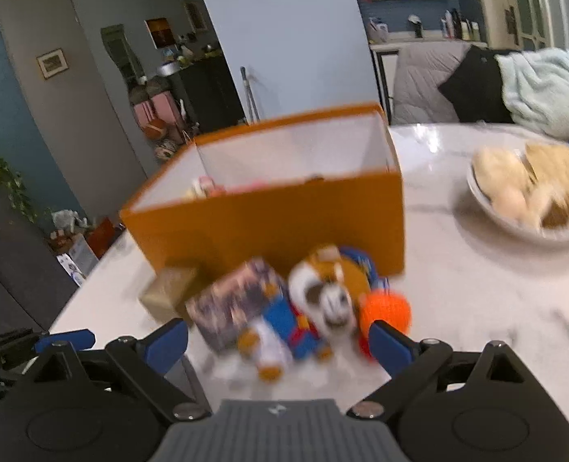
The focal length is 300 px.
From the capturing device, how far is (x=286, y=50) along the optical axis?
1.650 meters

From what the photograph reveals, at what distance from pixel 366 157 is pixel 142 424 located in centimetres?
43.6

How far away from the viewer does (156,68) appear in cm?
267.7

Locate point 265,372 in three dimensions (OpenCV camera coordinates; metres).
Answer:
(-0.014, 0.102, 0.203)

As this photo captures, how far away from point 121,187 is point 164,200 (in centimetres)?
231.8

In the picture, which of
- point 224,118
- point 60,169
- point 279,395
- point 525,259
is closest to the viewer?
point 279,395

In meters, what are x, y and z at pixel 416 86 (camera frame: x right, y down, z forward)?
(0.421, -0.468, 0.831)

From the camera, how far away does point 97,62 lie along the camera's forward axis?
6.480 feet

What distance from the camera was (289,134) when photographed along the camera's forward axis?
0.431 meters

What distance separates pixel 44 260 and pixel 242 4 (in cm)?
193.6

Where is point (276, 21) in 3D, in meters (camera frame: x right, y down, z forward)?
(-0.044, -1.279, 1.538)

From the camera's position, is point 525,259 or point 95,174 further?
point 95,174

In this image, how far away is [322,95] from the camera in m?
1.804

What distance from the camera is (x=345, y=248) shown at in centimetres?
26.4

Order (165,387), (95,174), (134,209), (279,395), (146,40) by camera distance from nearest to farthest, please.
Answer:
(165,387), (279,395), (134,209), (95,174), (146,40)

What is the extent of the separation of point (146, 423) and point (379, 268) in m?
0.263

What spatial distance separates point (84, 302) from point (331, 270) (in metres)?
0.396

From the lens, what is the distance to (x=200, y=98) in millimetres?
2889

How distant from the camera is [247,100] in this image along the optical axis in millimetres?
1877

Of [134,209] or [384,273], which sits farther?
[134,209]

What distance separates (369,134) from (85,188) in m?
2.278

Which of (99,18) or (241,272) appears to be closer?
(241,272)

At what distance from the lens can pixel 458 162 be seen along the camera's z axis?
426 mm
